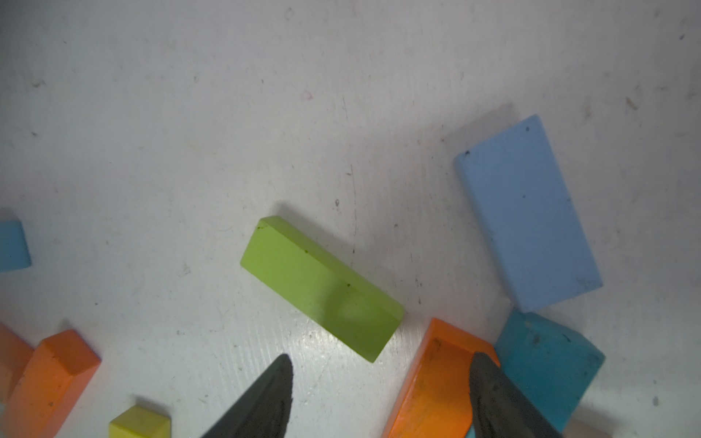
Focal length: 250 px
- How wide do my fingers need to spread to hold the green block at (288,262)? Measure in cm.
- Probably around 2.7 centimetres.
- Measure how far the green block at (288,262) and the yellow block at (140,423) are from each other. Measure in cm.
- The distance is about 13.9 centimetres.
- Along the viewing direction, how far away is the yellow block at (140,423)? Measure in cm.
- Roughly 14.3 centimetres from the viewpoint.
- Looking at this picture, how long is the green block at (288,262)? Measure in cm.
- It's 7.3 centimetres long.
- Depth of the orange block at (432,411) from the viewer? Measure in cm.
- The orange block at (432,411) sits about 10.1 centimetres away.
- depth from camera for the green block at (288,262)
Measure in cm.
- It's roughly 10.8 centimetres from the lens.
